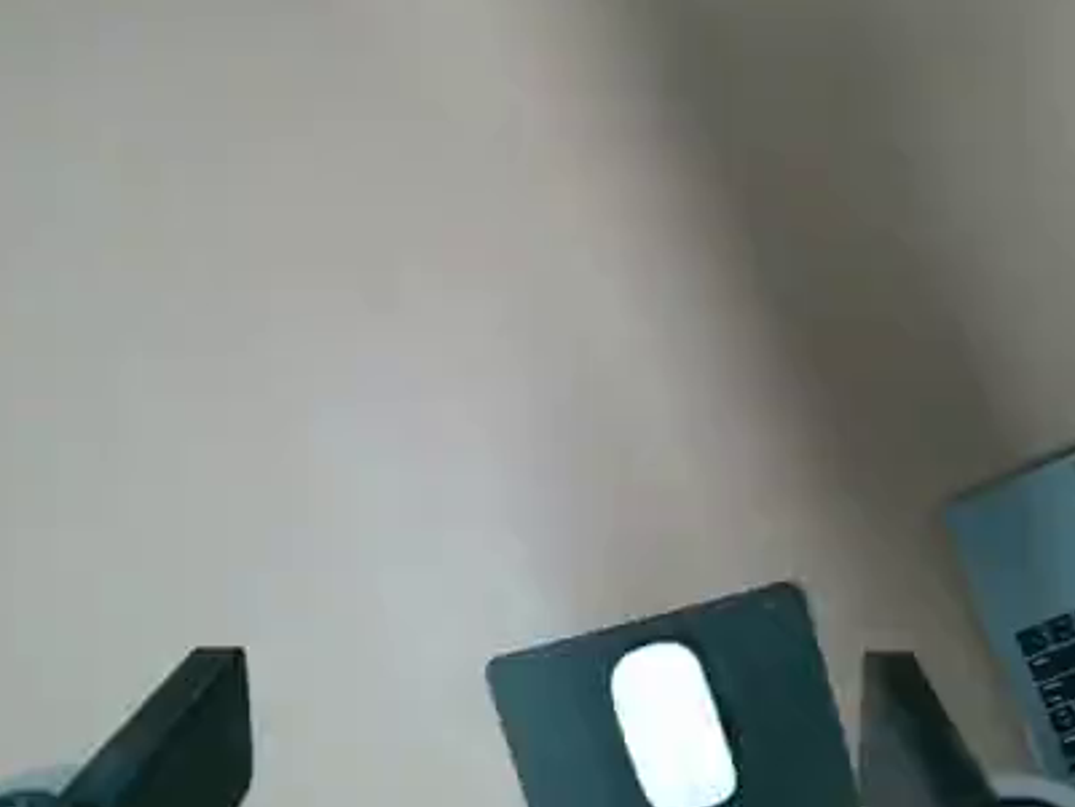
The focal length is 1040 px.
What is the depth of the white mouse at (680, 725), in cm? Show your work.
Actual size ≈ 6.0 cm
Edges: (626, 743), (715, 714)
Size in pixels = √((715 − 626)² + (743 − 714)²) = 94 px
Depth = focal length × actual size ÷ size in pixels = 1040 × 6.0 ÷ 94 = 66.4 cm
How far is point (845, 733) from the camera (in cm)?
65.4
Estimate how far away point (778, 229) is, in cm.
62.7
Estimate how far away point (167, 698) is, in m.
0.12
